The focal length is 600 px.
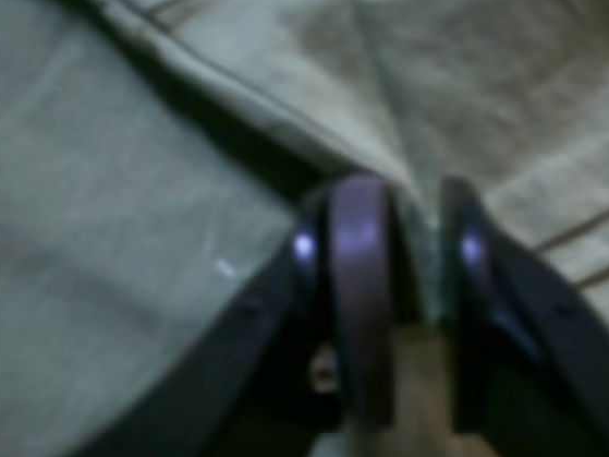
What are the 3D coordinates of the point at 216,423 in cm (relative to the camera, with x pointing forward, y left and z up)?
(6.6, 0.9, -2.1)

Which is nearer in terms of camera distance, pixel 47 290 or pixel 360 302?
pixel 360 302

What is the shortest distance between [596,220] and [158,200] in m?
0.090

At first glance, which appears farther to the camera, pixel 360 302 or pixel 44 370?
pixel 44 370

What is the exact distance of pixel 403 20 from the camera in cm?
11.6

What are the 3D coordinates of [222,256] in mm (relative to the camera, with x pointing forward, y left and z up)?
(124, 15, -6)

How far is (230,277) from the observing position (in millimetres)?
123

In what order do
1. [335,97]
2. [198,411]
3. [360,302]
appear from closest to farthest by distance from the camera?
[198,411]
[360,302]
[335,97]

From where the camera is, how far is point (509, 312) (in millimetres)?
80

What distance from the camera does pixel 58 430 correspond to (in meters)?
0.139

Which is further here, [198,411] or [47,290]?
[47,290]

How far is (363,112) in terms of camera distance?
0.116m

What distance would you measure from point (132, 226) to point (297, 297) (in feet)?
0.195

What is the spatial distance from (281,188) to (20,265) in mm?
62

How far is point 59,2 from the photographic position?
14.5cm

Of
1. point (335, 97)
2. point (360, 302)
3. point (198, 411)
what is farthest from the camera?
point (335, 97)

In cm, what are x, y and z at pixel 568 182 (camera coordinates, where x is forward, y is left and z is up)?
(11.3, -5.2, 0.9)

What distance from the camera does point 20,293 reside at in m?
0.142

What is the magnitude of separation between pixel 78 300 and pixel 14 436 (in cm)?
3.3

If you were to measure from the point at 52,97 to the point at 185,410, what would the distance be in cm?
9.9

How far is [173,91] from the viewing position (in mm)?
129

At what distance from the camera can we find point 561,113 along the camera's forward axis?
0.376 feet
